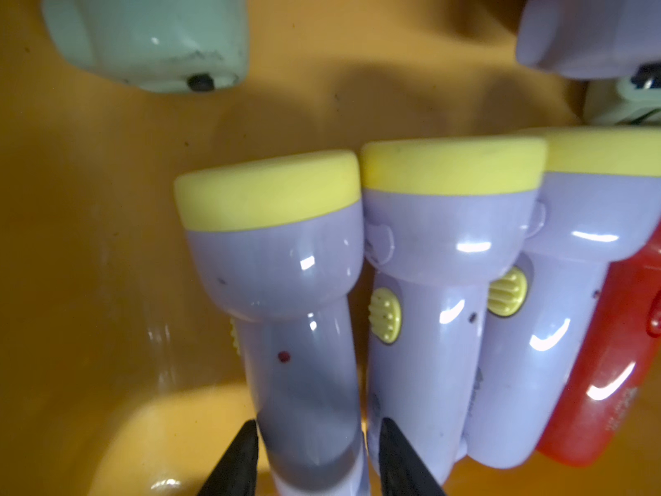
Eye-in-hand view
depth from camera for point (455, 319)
About 7.8 cm
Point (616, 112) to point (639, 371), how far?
About 8.9 cm
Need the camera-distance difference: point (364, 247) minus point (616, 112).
About -2.2 cm
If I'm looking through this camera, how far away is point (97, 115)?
About 7.6 cm
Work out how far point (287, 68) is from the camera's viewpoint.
About 8.7 cm
